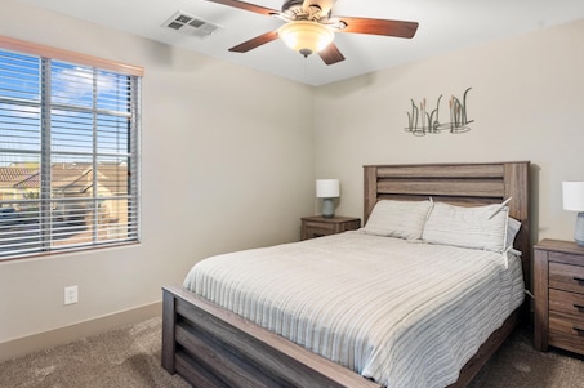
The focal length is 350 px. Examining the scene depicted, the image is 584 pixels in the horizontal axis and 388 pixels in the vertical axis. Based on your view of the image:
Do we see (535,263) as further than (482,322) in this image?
Yes

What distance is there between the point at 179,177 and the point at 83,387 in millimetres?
1757

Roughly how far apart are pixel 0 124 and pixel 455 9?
10.8ft

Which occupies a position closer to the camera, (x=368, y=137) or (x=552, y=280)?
(x=552, y=280)

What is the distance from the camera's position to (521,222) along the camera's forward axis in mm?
2654

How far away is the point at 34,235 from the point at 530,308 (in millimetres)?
3887

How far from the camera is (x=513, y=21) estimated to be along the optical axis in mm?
2519

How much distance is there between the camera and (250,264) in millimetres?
2145

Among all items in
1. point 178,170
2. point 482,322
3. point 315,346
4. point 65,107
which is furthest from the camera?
point 178,170

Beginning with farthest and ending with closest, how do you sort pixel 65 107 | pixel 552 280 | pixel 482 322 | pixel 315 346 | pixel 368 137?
1. pixel 368 137
2. pixel 65 107
3. pixel 552 280
4. pixel 482 322
5. pixel 315 346

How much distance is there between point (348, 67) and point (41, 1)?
267cm

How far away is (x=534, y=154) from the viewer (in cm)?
270

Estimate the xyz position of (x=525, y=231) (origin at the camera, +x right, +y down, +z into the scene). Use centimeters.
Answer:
(191, 30, 266)

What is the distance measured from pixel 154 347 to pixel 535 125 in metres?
3.46

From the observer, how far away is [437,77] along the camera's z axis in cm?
329

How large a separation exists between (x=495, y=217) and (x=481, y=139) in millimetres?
830

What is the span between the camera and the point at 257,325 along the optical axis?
1.77 m

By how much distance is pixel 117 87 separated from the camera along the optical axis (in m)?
3.09

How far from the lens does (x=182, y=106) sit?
3.38m

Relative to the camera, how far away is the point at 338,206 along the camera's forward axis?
435 centimetres

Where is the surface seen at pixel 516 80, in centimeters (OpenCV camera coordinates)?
(194, -98, 278)

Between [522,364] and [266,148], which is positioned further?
[266,148]

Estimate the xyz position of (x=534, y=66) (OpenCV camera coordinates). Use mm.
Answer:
(2025, -1065, 2676)
